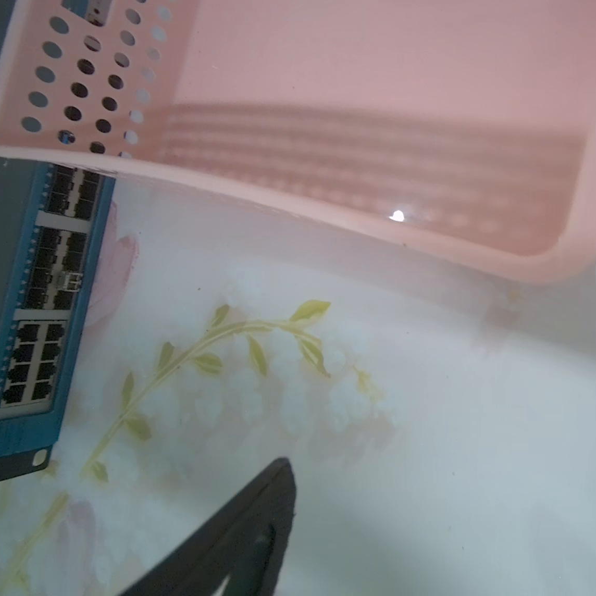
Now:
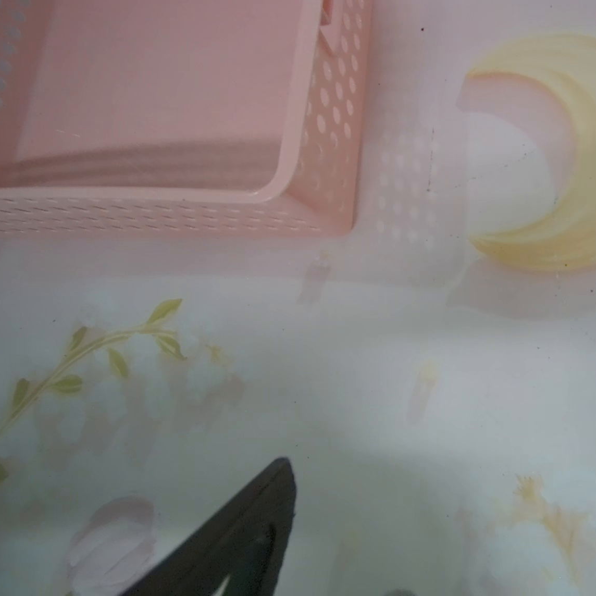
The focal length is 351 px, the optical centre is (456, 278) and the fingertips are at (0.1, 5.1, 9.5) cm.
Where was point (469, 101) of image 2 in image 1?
out of view
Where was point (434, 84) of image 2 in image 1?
out of view
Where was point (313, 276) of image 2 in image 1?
[494, 320]
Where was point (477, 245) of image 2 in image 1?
out of view
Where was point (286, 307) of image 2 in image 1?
[453, 350]
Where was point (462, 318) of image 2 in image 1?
out of view
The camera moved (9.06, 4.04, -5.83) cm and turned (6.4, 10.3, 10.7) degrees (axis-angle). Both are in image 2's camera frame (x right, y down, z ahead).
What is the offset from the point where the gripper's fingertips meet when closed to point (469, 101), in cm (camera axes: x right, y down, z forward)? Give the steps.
Match in image 1: out of view, so can't triangulate
Depth ~ 24.3 cm
Right of the camera ~ 0.9 cm
Down from the camera ~ -11.5 cm
Offset = (right, down, depth) - fingertips = (0.9, -11.5, 24.3) - (0.1, 5.1, 9.5) = (0.8, -16.6, 14.8) cm
Is that point where the fingertips would close? no
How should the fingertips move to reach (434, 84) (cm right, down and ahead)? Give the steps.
Match in image 1: out of view, so can't triangulate
Depth ~ 25.0 cm
Right of the camera ~ -1.6 cm
Down from the camera ~ -12.9 cm
Offset = (right, down, depth) - fingertips = (-1.6, -12.9, 25.0) - (0.1, 5.1, 9.5) = (-1.7, -18.0, 15.5) cm
Is that point where the fingertips would close? no
